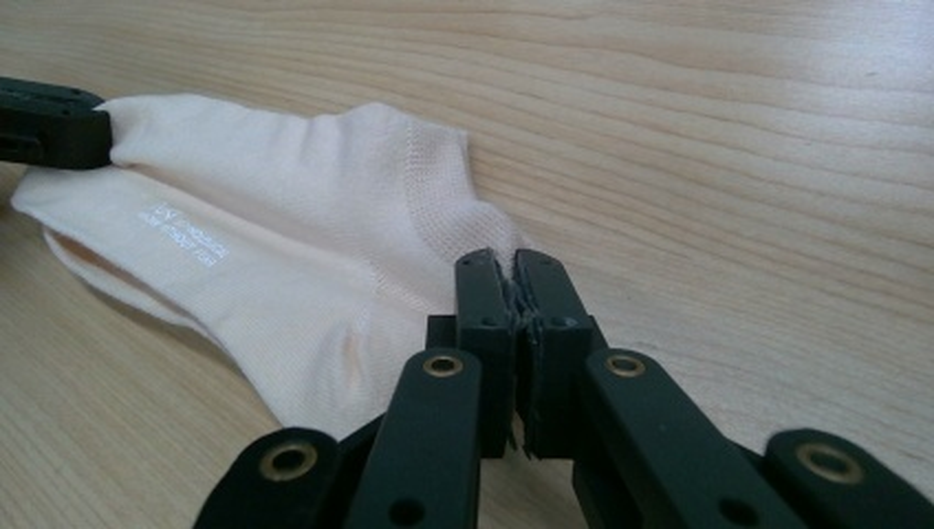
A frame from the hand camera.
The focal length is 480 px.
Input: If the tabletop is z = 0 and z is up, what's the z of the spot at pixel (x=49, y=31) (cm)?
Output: 0.0 centimeters
